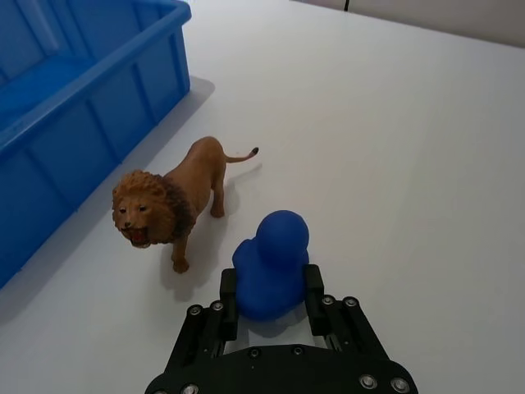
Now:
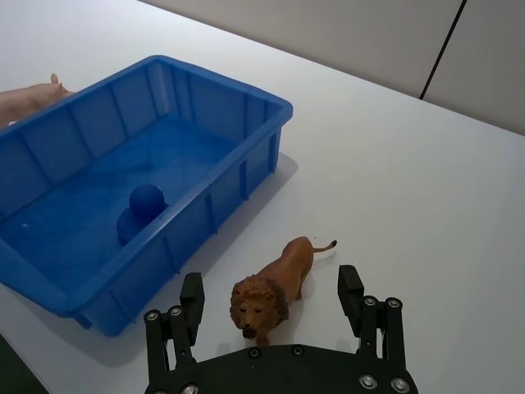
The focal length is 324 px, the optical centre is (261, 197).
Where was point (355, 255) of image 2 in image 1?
[284, 164]
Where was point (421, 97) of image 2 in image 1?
[345, 8]
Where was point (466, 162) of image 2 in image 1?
[395, 63]
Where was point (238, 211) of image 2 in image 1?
[147, 139]
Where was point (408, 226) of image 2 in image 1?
[340, 129]
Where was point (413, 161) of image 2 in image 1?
[341, 68]
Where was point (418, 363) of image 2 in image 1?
[359, 257]
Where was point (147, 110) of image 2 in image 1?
[26, 45]
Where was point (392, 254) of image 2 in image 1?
[324, 157]
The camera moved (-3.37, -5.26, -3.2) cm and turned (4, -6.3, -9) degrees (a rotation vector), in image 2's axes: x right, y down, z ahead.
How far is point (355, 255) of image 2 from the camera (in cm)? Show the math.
In image 1: (284, 164)
Lens distortion: small
Corrected for the turn = (284, 164) rotated by (-4, 6.3, 9) degrees = (323, 193)
Shift in y = 193 - 255 = -62 px
Pixels from centre = 193 - 197 = -4 px
Depth = (focal length * move down - pixels from centre * move ahead) / shift = (324 * (-5.26) - (-4) * (-3.2)) / (-62) = (-1704.24 - 12.8) / (-62) = -1717.04 / (-62) = 27.7 cm
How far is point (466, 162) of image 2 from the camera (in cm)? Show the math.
In image 1: (395, 63)
Lens distortion: small
Corrected for the turn = (395, 63) rotated by (-4, 6.3, 9) degrees = (453, 108)
Shift in y = 108 - 162 = -54 px
Pixels from centre = 108 - 197 = -89 px
Depth = (focal length * move down - pixels from centre * move ahead) / shift = (324 * (-5.26) - (-89) * (-3.2)) / (-54) = (-1704.24 - 284.8) / (-54) = -1989.04 / (-54) = 36.8 cm
